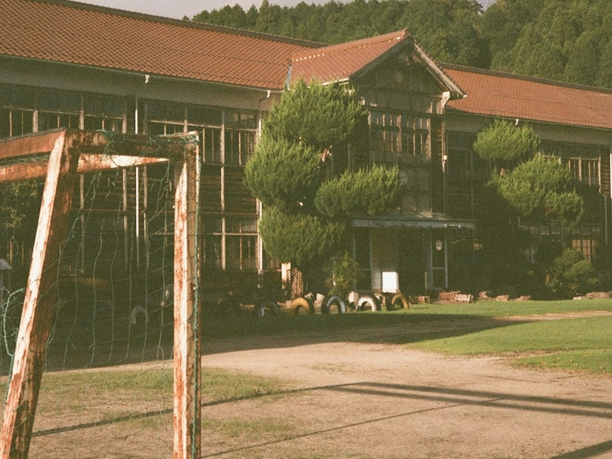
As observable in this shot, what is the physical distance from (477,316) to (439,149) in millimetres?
11589

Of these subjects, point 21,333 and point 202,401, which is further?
point 202,401

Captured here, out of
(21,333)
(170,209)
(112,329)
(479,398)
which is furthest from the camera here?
(170,209)

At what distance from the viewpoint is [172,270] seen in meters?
24.7

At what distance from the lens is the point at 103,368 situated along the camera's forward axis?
15.6 m

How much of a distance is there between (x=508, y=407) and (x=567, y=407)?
0.64 m

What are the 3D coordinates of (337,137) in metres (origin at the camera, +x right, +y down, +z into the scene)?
(0.95, -2.78, 28.74)

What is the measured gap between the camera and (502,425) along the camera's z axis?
9.47 meters

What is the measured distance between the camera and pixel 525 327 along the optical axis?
828 inches

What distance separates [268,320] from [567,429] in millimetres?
15339

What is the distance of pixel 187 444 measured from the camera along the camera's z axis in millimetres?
5338

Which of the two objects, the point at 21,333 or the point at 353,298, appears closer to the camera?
the point at 21,333

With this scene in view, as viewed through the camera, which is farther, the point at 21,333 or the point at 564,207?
the point at 564,207

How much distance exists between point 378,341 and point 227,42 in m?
18.2

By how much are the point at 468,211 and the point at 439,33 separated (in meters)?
40.2

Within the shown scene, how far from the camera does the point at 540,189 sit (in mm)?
35591

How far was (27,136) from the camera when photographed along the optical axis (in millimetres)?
5459

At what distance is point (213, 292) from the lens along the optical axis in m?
28.4

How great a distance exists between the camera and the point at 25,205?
21.8 meters

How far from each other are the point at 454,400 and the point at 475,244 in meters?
26.5

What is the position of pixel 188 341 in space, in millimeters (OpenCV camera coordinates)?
(-662, 628, 5376)

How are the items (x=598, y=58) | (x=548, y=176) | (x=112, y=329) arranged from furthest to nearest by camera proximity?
1. (x=598, y=58)
2. (x=548, y=176)
3. (x=112, y=329)

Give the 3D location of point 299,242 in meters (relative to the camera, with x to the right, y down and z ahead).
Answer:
(-0.21, 0.39, 28.76)
